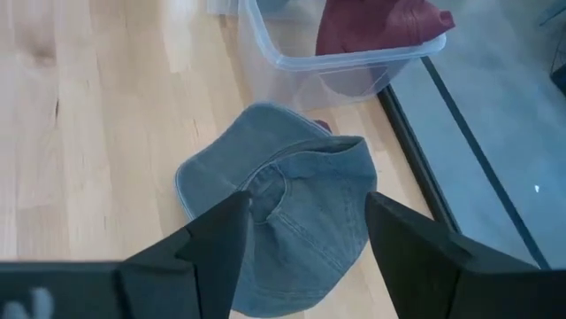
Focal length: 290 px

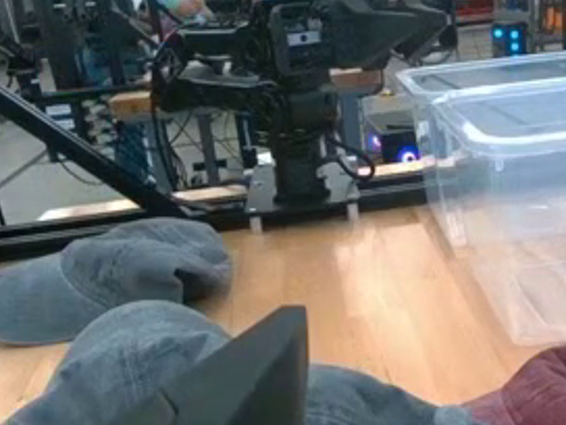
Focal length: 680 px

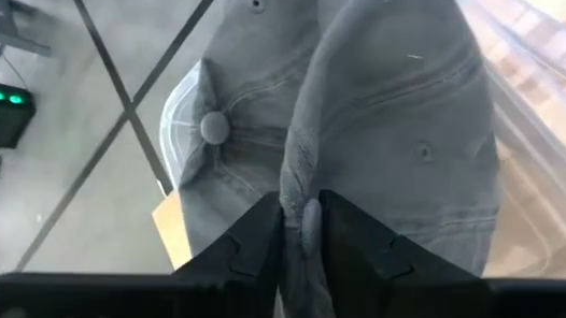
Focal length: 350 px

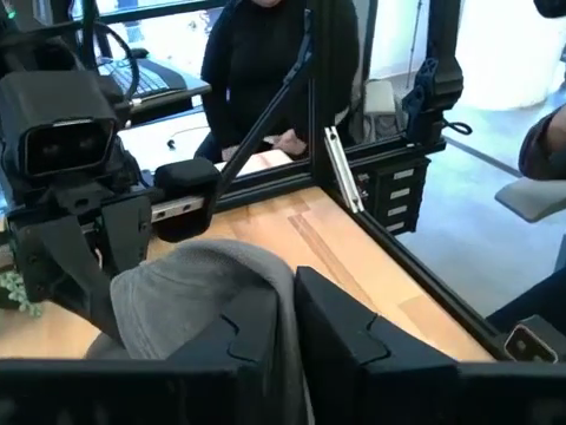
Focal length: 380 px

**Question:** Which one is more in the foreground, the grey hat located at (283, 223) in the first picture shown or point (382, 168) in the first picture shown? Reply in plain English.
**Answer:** Measured from the camera, the closer of the grey hat located at (283, 223) in the first picture shown and point (382, 168) in the first picture shown is the grey hat located at (283, 223) in the first picture shown.

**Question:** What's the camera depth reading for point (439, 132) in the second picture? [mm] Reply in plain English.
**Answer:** Point (439, 132) in the second picture is at a depth of 523 millimeters.

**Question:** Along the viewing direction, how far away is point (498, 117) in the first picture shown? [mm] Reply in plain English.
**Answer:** Seen from the camera, point (498, 117) in the first picture shown lies at a depth of 1870 millimeters.

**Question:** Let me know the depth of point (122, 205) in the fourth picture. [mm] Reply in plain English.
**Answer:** Point (122, 205) in the fourth picture appears at a camera distance of 223 millimeters.

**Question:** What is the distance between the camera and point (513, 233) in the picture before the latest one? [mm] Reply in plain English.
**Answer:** The distance from the camera to point (513, 233) in the picture before the latest one is 252 millimeters.

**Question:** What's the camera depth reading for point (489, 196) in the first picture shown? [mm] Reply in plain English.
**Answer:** By my estimate, point (489, 196) in the first picture shown is 1615 millimeters from the camera.

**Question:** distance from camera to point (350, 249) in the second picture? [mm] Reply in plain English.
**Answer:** The camera sees point (350, 249) in the second picture at a depth of 658 millimeters.

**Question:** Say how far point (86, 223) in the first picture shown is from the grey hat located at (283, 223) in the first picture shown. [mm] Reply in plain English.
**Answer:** The straight-line distance between point (86, 223) in the first picture shown and the grey hat located at (283, 223) in the first picture shown is 225 millimeters.

